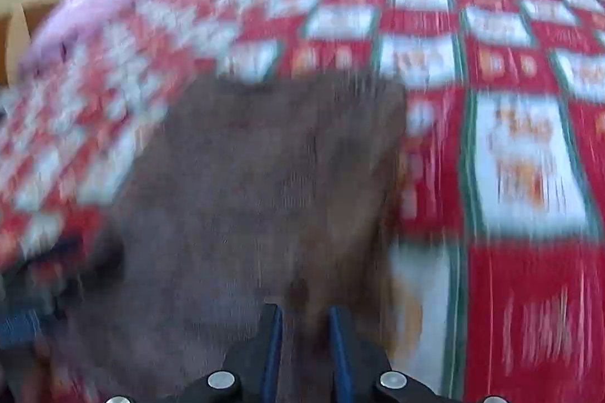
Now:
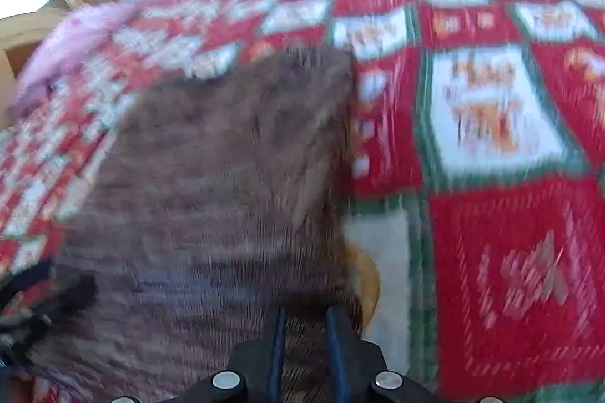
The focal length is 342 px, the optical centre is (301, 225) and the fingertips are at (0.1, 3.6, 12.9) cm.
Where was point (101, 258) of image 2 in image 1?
[138, 253]
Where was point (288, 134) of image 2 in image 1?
[342, 162]
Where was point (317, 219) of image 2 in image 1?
[364, 248]
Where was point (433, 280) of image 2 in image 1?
[465, 322]
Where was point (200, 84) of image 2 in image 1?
[246, 88]
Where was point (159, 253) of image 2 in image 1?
[199, 259]
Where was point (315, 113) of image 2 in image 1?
[370, 145]
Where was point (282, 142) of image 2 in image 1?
[335, 169]
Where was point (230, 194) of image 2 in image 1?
[278, 210]
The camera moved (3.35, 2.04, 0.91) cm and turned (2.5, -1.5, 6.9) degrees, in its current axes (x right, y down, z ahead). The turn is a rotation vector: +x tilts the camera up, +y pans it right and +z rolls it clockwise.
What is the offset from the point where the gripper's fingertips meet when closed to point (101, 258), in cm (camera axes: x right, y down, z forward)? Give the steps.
In image 1: (138, 253)
Lens distortion: too large to triangulate
Depth ≈ 17.7 cm
Right of the camera ≈ -11.9 cm
Down from the camera ≈ 1.9 cm
From the fingertips = (right, down, depth) - fingertips = (-11.9, 1.9, 17.7) - (0.1, 3.6, 12.9) = (-12.0, -1.7, 4.8) cm
Between the fingers? no
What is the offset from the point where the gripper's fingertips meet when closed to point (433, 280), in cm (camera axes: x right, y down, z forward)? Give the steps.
In image 1: (465, 322)
Lens distortion: too large to triangulate
Depth ≈ 13.0 cm
Right of the camera ≈ 5.3 cm
Down from the camera ≈ 2.2 cm
From the fingertips = (right, down, depth) - fingertips = (5.3, 2.2, 13.0) - (0.1, 3.6, 12.9) = (5.2, -1.4, 0.1) cm
Between the fingers? no
